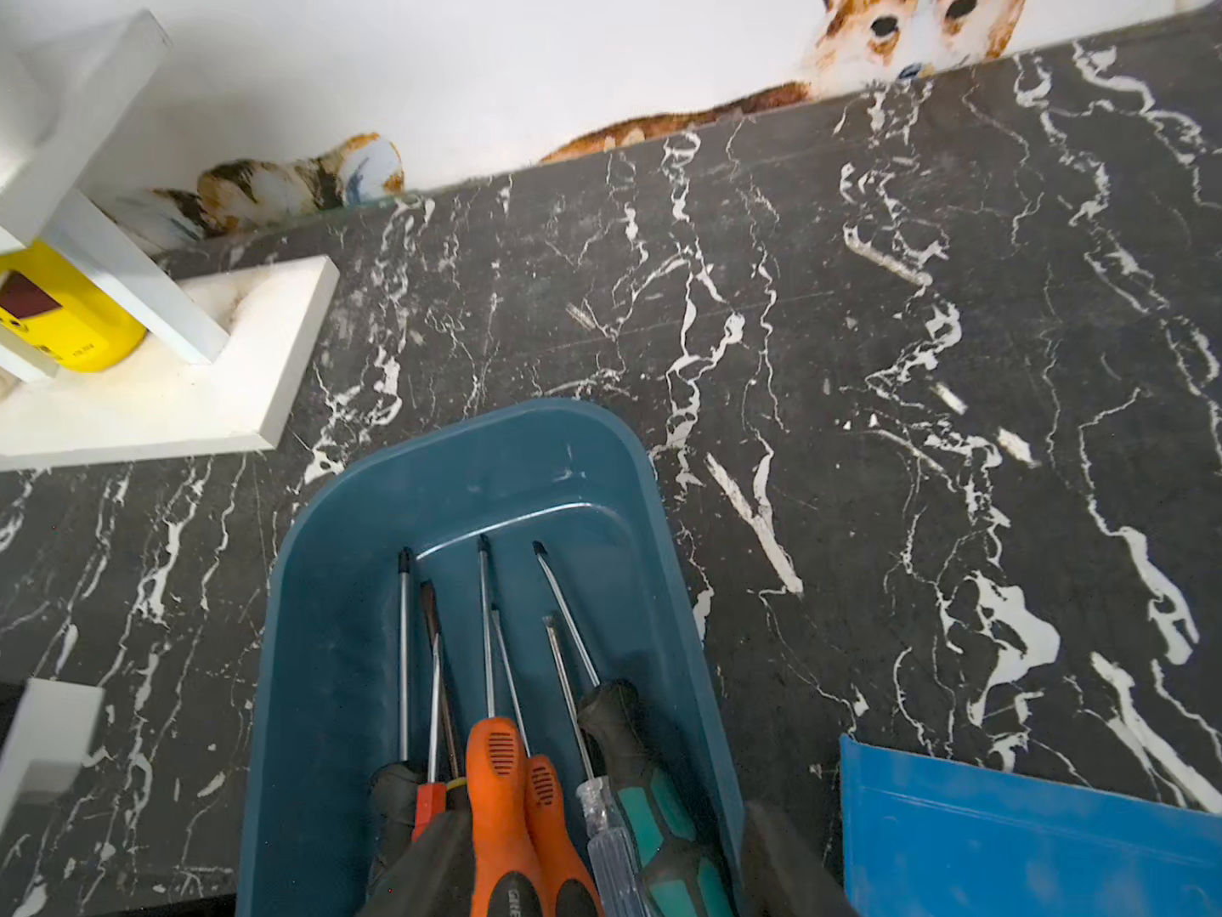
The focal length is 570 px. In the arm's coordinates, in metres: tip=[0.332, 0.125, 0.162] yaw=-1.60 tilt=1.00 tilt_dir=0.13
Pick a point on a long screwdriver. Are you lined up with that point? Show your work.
Long screwdriver: at (680, 863)
Where the gripper would land if it went straight down: (691, 854)
Offset right in the picture ≈ -0.004 m
Offset up in the picture ≈ -0.002 m
Picture right, in the arm's axes = (cos(yaw), sin(yaw)) = (cos(-1.60), sin(-1.60)) = (-0.029, -1.000)
Picture up, in the arm's axes = (-sin(yaw), cos(yaw)) = (1.000, -0.029)
Move = offset right × picture right + offset up × picture up = -0.004 × (-0.029, -1.000) + (-0.002) × (1.000, -0.029) = (-0.002, 0.004) m
New position = tip + move = (0.332, 0.125) + (-0.002, 0.004) = (0.330, 0.129) m
Distance to move = √((-0.002)² + 0.004²) = 0.004 m
Lined up (within 0.02 m)? 0.004 < 0.02, so yes
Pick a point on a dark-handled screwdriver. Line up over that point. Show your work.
Dark-handled screwdriver: at (567, 880)
Where the gripper would land if it went straight down: (691, 854)
Offset right in the picture ≈ -0.002 m
Offset up in the picture ≈ -0.005 m
Picture right, in the arm's axes = (cos(yaw), sin(yaw)) = (cos(-1.60), sin(-1.60)) = (-0.029, -1.000)
Picture up, in the arm's axes = (-sin(yaw), cos(yaw)) = (1.000, -0.029)
Move = offset right × picture right + offset up × picture up = -0.002 × (-0.029, -1.000) + (-0.005) × (1.000, -0.029) = (-0.005, 0.002) m
New position = tip + move = (0.332, 0.125) + (-0.005, 0.002) = (0.327, 0.127) m
Distance to move = √((-0.005)² + 0.002²) = 0.005 m
Lined up before moving (within 0.02 m)? 0.005 < 0.02, so yes
